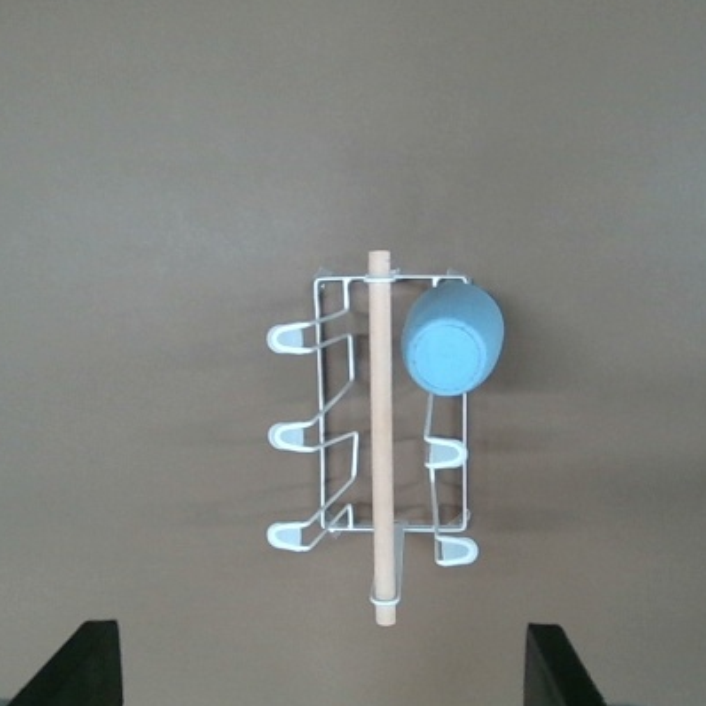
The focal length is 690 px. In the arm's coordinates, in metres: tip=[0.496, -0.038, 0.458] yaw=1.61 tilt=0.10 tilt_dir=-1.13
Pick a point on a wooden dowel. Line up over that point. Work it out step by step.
Wooden dowel: pixel (378, 447)
Where the gripper would land: (390, 444)
Offset right in the picture ≈ -0.008 m
Offset up in the picture ≈ -0.002 m
Picture right, in the arm's axes = (cos(yaw), sin(yaw)) = (cos(1.61), sin(1.61)) = (-0.039, 0.999)
Picture up, in the arm's axes = (-sin(yaw), cos(yaw)) = (-0.999, -0.039)
Move = offset right * picture right + offset up * picture up = -0.008 * (-0.039, 0.999) + (-0.002) * (-0.999, -0.039) = (0.002, -0.008) m
Target = tip + move = (0.496, -0.038) + (0.002, -0.008) = (0.498, -0.046) m
Length of the move = sqrt(0.002^2 + (-0.008)^2) = 0.008 m
Already lined up (within 0.02 m)? 0.008 < 0.02, so yes
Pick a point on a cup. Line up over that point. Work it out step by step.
Cup: pixel (453, 339)
Where the gripper would land: (390, 444)
Offset right in the picture ≈ 0.041 m
Offset up in the picture ≈ 0.066 m
Picture right, in the arm's axes = (cos(yaw), sin(yaw)) = (cos(1.61), sin(1.61)) = (-0.039, 0.999)
Picture up, in the arm's axes = (-sin(yaw), cos(yaw)) = (-0.999, -0.039)
Move = offset right * picture right + offset up * picture up = 0.041 * (-0.039, 0.999) + 0.066 * (-0.999, -0.039) = (-0.068, 0.038) m
Target = tip + move = (0.496, -0.038) + (-0.068, 0.038) = (0.428, 0.000) m
Length of the move = sqrt((-0.068)^2 + 0.038^2) = 0.078 m
Already lined up (within 0.02 m)? 0.078 >= 0.02, so no
